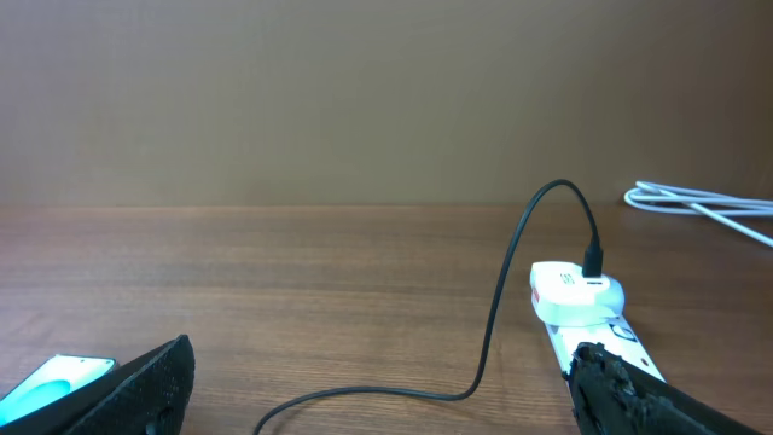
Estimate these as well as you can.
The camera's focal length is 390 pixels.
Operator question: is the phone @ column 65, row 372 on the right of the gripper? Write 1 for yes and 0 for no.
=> 0
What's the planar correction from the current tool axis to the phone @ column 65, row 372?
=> 273 mm to the left; 189 mm down
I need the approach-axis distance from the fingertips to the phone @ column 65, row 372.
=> 173 mm
